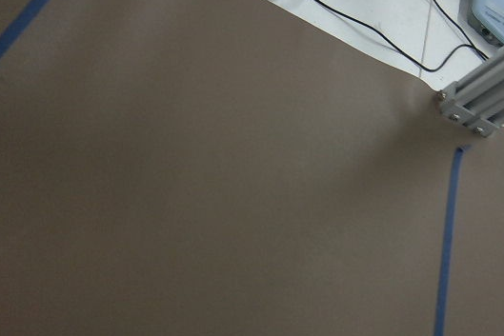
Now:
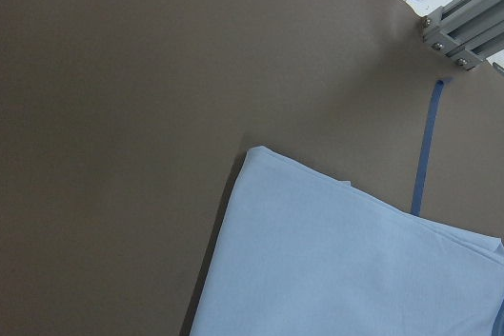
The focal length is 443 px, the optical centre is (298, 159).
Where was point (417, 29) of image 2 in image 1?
[434, 103]
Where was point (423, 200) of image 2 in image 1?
[451, 263]
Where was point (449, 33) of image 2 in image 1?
[464, 105]
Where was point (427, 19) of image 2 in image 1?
[442, 93]
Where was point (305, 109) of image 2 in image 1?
[333, 183]
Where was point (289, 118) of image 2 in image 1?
[319, 192]
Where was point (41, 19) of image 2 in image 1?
[104, 118]
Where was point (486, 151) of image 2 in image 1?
out of view
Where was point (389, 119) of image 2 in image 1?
[412, 187]
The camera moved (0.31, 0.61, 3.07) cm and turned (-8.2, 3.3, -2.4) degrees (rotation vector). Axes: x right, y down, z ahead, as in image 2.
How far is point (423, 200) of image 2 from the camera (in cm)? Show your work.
Match in image 1: (451, 263)
Lens distortion: small
Without the rotation = (451, 263) rotated by (8.2, -3.3, 2.4) degrees = (417, 202)
Parallax in x = 417 - 423 = -6 px, too small to triangulate
Estimated depth ~ 39.8 cm
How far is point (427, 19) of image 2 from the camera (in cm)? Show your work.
Match in image 1: (442, 93)
Lens distortion: small
Without the rotation = (442, 93) rotated by (8.2, -3.3, 2.4) degrees = (422, 34)
Parallax in y = 34 - 19 = 15 px
Pixels from centre = 34 - 159 = -125 px
Depth = (focal length * move down - pixels from centre * move ahead) / parallax = (443 * 0.61 - (-125) * 3.07) / 15 = (270.23 - (-383.75)) / 15 = 653.98 / 15 = 43.6 cm
